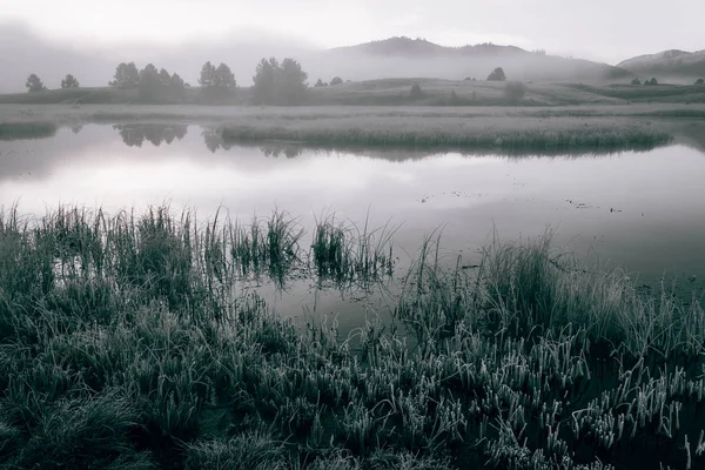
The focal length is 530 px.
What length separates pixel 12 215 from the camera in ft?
35.4

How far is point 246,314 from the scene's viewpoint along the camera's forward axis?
25.1 feet

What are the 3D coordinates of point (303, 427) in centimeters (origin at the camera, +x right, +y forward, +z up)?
(-48, 525, -189)

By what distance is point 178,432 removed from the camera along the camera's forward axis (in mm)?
5027

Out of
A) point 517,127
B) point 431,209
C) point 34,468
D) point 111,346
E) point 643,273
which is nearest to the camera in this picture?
point 34,468

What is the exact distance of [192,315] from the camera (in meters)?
7.62

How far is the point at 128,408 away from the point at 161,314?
180 centimetres

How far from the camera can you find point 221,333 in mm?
6512

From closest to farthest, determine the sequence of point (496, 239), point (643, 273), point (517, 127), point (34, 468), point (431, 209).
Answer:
point (34, 468)
point (643, 273)
point (496, 239)
point (431, 209)
point (517, 127)

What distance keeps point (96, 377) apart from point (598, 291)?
6.24 meters

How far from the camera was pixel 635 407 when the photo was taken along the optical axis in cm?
562

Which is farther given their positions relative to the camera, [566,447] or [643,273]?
[643,273]

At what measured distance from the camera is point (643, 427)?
527 centimetres

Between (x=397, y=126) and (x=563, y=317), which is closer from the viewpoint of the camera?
(x=563, y=317)

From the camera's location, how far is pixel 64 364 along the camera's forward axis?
19.5 feet

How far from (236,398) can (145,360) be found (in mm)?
1057

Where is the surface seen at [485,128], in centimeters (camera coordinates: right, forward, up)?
(898, 3591, 716)

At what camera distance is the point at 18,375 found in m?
5.39

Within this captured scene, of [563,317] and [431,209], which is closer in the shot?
[563,317]

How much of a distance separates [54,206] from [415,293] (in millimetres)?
12254

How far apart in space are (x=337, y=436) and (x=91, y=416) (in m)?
2.21

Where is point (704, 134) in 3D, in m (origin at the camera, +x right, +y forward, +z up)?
(25.80, 39.09, 7.36)

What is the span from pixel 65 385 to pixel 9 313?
1994 millimetres
